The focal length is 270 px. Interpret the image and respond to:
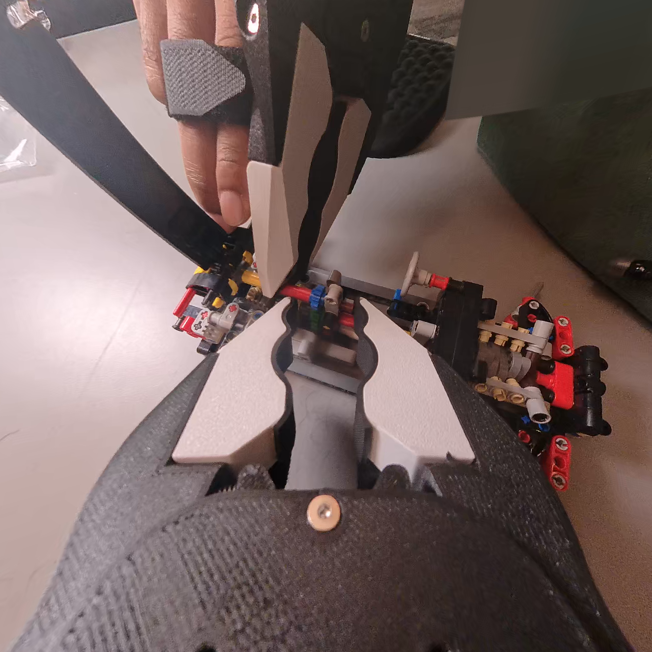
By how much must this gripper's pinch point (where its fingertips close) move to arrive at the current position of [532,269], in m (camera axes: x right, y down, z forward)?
(0.147, -0.026, 0.042)

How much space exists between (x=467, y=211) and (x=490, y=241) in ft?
0.11

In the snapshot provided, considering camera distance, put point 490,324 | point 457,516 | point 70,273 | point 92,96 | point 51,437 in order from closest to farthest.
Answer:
point 457,516, point 92,96, point 490,324, point 51,437, point 70,273

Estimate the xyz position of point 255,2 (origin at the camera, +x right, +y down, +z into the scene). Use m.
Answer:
(-0.020, -0.090, 0.076)

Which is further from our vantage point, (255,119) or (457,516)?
(255,119)

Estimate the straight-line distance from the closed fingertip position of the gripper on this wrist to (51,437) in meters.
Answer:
0.18

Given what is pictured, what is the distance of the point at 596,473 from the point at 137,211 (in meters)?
0.25

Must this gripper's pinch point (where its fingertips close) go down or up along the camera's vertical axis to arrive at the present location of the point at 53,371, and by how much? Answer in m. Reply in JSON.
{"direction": "down", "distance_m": 0.044}

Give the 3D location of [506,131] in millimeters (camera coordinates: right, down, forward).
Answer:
(139, -150, 211)

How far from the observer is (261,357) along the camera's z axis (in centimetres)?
9.3

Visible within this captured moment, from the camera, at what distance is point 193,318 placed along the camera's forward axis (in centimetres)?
16.0

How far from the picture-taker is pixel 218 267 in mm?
143

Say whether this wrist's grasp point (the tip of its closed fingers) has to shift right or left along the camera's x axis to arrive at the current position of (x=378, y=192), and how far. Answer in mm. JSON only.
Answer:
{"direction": "right", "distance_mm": 44}

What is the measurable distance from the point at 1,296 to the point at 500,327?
1.092ft

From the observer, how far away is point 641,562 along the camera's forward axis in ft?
0.42

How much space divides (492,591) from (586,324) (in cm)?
20.0

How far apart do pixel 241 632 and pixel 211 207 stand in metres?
0.15

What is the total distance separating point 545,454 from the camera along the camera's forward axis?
0.13 metres

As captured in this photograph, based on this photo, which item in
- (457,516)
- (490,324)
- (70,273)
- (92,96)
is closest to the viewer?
(457,516)

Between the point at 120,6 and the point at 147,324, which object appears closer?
the point at 147,324

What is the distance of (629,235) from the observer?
16.3 cm

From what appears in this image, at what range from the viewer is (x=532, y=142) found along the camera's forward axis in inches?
7.65

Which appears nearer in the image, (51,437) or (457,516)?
(457,516)

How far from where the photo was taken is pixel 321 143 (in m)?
0.13

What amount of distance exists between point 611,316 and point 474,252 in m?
0.09

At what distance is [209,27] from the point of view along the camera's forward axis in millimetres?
97

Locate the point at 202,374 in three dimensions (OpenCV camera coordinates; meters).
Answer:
(-0.039, 0.015, 0.086)
